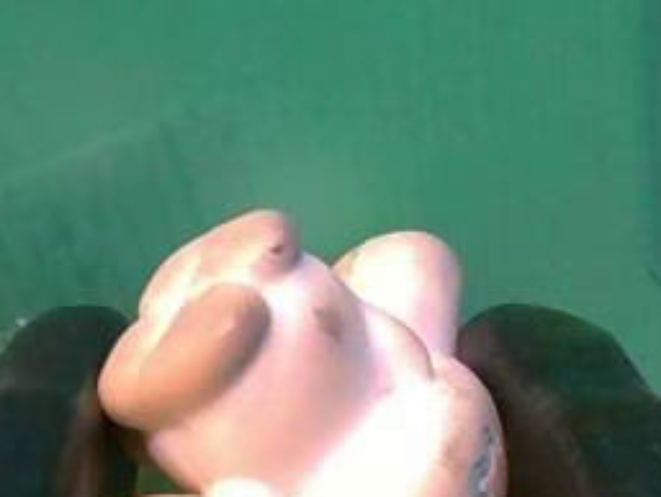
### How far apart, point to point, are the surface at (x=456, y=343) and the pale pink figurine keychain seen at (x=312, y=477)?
About 2.4 cm, straight-line.

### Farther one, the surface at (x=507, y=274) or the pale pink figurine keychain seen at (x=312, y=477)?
Farther: the surface at (x=507, y=274)

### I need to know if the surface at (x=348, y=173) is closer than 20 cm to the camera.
Yes.

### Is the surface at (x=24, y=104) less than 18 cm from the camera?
Yes.

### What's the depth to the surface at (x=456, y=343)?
Its depth is about 9.6 cm.

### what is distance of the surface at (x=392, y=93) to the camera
Maybe 10.9 cm.

